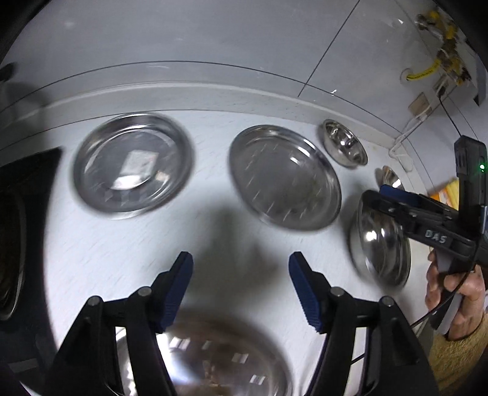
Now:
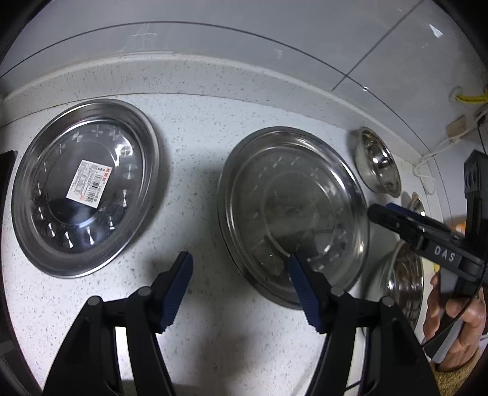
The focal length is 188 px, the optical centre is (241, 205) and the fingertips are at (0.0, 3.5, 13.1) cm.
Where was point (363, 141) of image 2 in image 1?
[328, 130]
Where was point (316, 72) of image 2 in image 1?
[284, 86]
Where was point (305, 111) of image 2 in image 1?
[281, 114]
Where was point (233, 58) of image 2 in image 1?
[227, 83]
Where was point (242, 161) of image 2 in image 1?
[238, 149]
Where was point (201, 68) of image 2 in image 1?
[207, 92]
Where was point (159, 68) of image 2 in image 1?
[178, 93]
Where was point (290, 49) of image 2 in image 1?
[263, 73]
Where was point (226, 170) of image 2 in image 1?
[229, 155]
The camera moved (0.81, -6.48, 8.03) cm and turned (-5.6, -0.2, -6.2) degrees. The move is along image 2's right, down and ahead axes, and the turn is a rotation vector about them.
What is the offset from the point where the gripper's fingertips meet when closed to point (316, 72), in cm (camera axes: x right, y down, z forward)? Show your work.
Match in image 1: (284, 86)
Lens distortion: too large to triangulate
Depth ≈ 16.7 cm
Right of the camera ≈ 8.7 cm
Down from the camera ≈ -15.6 cm
From the fingertips = (right, down, depth) - fingertips = (8.7, -15.6, 16.7) - (0.0, 3.5, 13.1) = (8.7, -19.1, 3.6) cm
Is that point where the fingertips would close? no
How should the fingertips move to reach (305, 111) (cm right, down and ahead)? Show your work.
Match in image 1: (281, 114)
Lens distortion: significant, but it mostly cancels in the depth
With the camera's turn undone = (281, 114) rotated by (5.6, 0.2, 6.2) degrees = (295, 95)
Parallax in y = 95 - 111 = -16 px
Pixels from centre = 95 - 205 = -110 px
Depth = (focal length * move down - pixels from centre * move ahead) / parallax = (188 * (-6.48) - (-110) * 8.03) / (-16) = (-1218.24 - (-883.3)) / (-16) = -334.94 / (-16) = 20.9 cm
Right of the camera ≈ 8.2 cm
Down from the camera ≈ -12.1 cm
From the fingertips = (right, down, depth) - fingertips = (8.2, -12.1, 20.9) - (0.0, 3.5, 13.1) = (8.2, -15.6, 7.8) cm
Is that point where the fingertips would close? no
